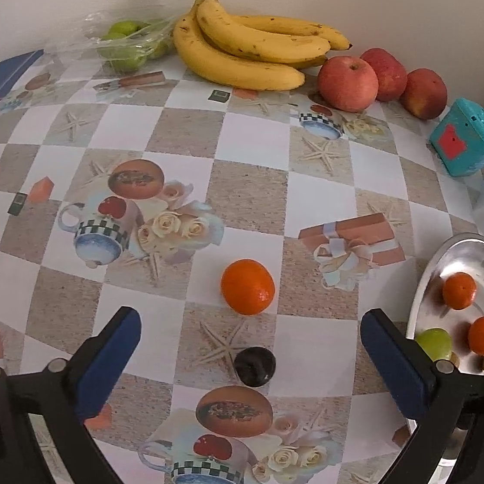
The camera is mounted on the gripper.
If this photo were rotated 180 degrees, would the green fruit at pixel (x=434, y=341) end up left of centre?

yes

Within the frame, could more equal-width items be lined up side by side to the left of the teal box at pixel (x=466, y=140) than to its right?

yes

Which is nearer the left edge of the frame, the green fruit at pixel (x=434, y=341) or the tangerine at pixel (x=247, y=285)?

the tangerine

